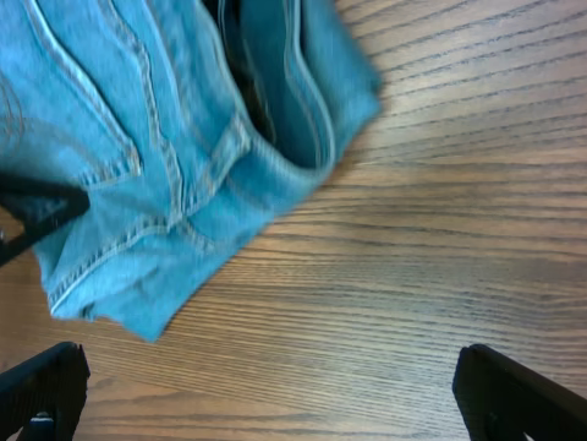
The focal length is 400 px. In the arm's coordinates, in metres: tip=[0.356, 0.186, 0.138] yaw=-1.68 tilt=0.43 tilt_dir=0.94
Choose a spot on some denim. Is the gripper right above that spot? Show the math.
Denim: at (188, 105)
Where the gripper would land: (365, 227)
Offset right in the picture ≈ -0.106 m
Offset up in the picture ≈ 0.068 m
Picture right, in the arm's axes = (cos(yaw), sin(yaw)) = (cos(-1.68), sin(-1.68)) = (-0.109, -0.994)
Picture up, in the arm's axes = (-sin(yaw), cos(yaw)) = (0.994, -0.109)
Move = offset right × picture right + offset up × picture up = -0.106 × (-0.109, -0.994) + 0.068 × (0.994, -0.109) = (0.079, 0.098) m
New position = tip + move = (0.356, 0.186) + (0.079, 0.098) = (0.435, 0.284) m
Distance to move = √(0.079² + 0.098²) = 0.126 m
Lined up (within 0.02 m)? 0.126 ≥ 0.02, so no
